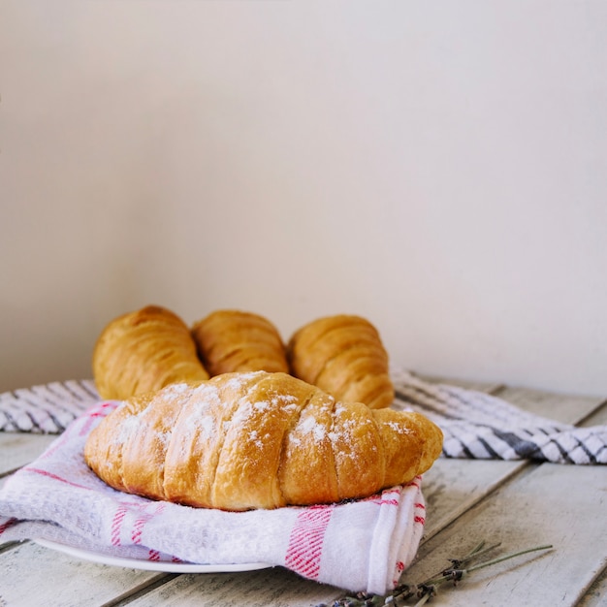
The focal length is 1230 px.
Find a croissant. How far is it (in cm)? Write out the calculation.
Pixel: (256, 444)
Opposite edges: (87, 444), (439, 447)
Span in the image = √((439 − 87)² + (447 − 444)²) = 352 px
Actual span ≈ 15.7 cm
Distance = focal length × actual span ÷ span in the image = 1230 × 15.7 ÷ 352 = 54.9 cm
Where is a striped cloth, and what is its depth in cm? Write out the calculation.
Pixel: (496, 425)
Opposite edges: (398, 396), (605, 458)
Span in the image = √((605 − 398)² + (458 − 396)²) = 216 px
Actual span ≈ 12.5 cm
Distance = focal length × actual span ÷ span in the image = 1230 × 12.5 ÷ 216 = 71.2 cm
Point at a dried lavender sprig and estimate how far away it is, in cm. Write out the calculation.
Pixel: (462, 573)
Opposite edges: (418, 594), (551, 544)
Span in the image = √((551 − 418)² + (594 − 544)²) = 142 px
Actual span ≈ 5.9 cm
Distance = focal length × actual span ÷ span in the image = 1230 × 5.9 ÷ 142 = 51.1 cm
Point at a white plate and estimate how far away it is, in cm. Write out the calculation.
Pixel: (151, 562)
Opposite edges: (35, 541), (271, 566)
Span in the image = √((271 − 35)² + (566 − 541)²) = 237 px
Actual span ≈ 9.9 cm
Distance = focal length × actual span ÷ span in the image = 1230 × 9.9 ÷ 237 = 51.4 cm
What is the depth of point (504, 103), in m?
0.816
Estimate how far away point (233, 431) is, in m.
0.544
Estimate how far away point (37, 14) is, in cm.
87.4
